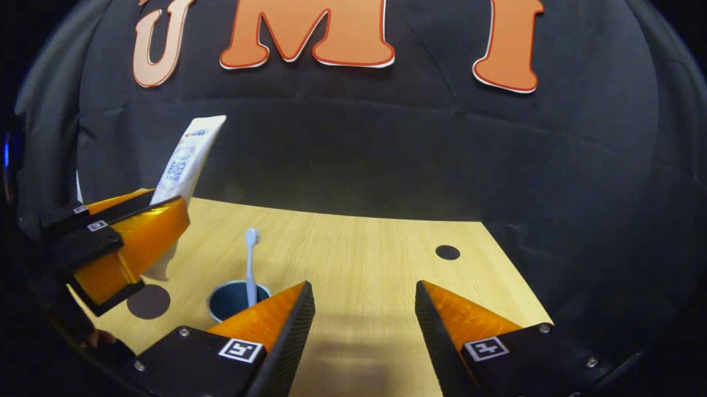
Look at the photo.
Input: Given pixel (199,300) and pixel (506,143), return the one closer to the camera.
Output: Pixel (199,300)
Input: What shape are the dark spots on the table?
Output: Round
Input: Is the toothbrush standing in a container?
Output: Yes, it is
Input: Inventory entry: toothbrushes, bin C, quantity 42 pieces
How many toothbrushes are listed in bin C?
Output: 42 pieces
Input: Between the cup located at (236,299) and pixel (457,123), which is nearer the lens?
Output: The cup located at (236,299)
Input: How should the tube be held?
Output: Gently, without squeezing it hard
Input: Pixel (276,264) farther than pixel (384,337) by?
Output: 5.1 inches
